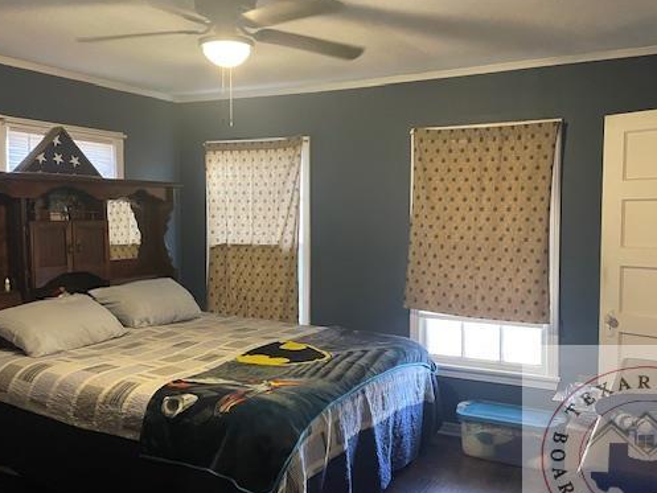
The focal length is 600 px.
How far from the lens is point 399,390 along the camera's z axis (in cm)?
322

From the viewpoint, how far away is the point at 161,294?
13.4 feet

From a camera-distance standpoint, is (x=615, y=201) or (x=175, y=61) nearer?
(x=615, y=201)

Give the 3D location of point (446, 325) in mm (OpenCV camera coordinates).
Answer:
(829, 558, 4201)

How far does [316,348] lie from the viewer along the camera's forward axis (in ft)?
11.0

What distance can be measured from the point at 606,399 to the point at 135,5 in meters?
2.53

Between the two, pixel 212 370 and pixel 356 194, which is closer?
pixel 212 370

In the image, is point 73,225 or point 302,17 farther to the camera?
point 73,225

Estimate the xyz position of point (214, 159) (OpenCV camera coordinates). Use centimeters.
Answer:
(-93, -71, 493)

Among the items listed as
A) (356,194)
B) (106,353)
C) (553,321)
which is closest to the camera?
(106,353)

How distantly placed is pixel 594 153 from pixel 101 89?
3.44 m

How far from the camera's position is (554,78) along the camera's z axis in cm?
368

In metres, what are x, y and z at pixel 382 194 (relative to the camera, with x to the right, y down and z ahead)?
(0.39, -0.37, 4.31)

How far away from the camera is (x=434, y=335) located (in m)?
4.24

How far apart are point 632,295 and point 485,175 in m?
1.16

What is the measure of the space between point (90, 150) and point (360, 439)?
2.95 m

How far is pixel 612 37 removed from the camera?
3190 millimetres

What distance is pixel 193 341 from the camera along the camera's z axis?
3489 mm

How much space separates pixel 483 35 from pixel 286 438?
2280mm

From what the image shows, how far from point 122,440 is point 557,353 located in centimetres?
261

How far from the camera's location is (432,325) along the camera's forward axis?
4.24 metres

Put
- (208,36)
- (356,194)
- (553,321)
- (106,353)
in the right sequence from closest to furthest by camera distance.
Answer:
(208,36) < (106,353) < (553,321) < (356,194)

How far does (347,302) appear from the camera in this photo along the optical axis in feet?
14.7
